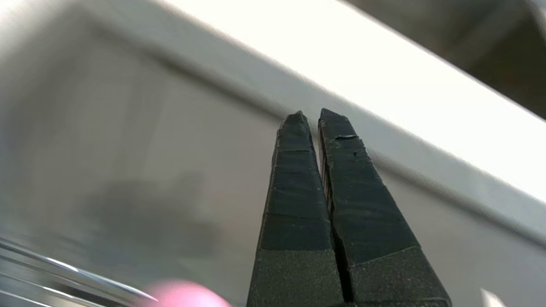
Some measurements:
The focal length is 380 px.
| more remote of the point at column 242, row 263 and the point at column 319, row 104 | The point at column 242, row 263. |
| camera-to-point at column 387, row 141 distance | 30.7 centimeters. |
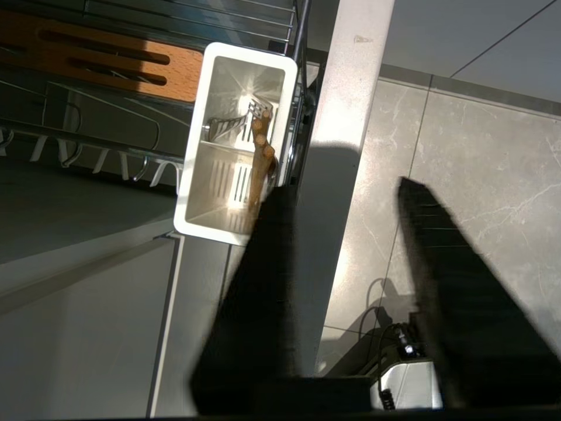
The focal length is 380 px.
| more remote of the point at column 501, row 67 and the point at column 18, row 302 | The point at column 501, row 67. |
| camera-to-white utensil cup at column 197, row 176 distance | 33.3 centimeters. |
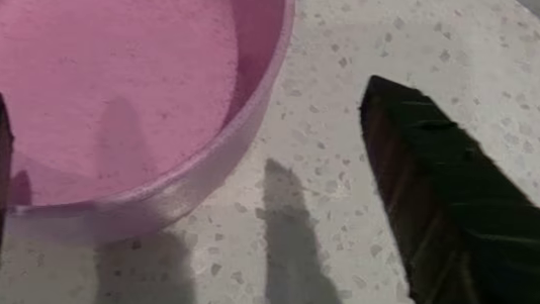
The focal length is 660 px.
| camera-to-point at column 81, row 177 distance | 19.3 centimeters. |
